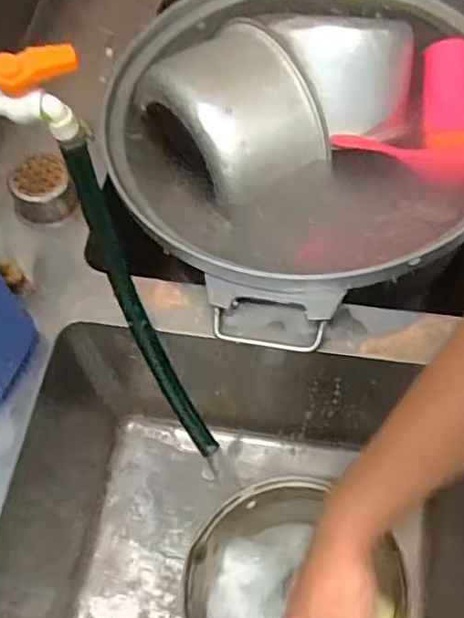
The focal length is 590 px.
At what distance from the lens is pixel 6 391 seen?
573 mm

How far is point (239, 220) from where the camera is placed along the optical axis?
0.619 meters

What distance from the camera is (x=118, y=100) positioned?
0.740 m

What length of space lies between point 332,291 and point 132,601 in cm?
49.5

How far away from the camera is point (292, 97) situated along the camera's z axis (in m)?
0.629

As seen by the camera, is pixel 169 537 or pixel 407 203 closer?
pixel 407 203

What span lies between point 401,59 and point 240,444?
526 millimetres

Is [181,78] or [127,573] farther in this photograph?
[127,573]

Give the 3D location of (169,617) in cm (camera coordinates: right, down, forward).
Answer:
(-8.2, 40.4, 74.2)

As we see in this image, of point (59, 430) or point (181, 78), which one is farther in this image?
point (59, 430)

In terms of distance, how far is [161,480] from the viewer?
0.831m

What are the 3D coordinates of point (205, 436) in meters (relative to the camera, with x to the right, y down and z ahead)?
(-0.027, 0.133, 0.603)

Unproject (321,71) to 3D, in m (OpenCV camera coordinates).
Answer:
(0.096, -0.251, 0.646)

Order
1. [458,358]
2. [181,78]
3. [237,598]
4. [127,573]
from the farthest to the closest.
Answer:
[127,573] > [181,78] > [237,598] > [458,358]

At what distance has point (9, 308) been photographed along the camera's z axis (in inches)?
21.53

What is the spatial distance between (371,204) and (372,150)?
0.064 metres

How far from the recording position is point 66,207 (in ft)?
2.186

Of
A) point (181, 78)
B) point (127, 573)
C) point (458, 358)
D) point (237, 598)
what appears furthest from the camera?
point (127, 573)

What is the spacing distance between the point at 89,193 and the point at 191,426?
0.252 metres

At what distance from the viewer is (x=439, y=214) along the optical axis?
649 mm

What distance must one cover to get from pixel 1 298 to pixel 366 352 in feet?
1.137

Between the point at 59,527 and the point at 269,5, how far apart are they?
737mm

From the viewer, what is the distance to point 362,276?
0.557 meters
